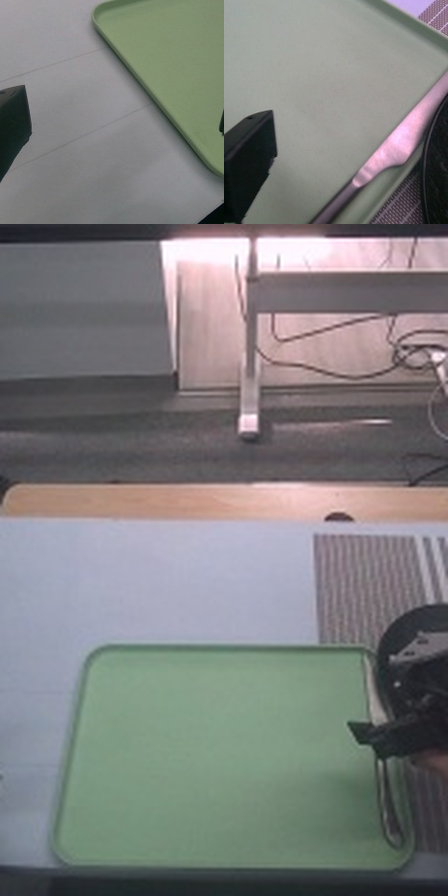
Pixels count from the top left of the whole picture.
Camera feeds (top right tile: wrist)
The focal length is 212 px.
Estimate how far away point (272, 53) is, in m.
0.19
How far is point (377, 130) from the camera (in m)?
0.16
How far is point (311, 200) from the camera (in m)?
0.15
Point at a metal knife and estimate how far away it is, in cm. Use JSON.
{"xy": [405, 137], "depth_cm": 15.6}
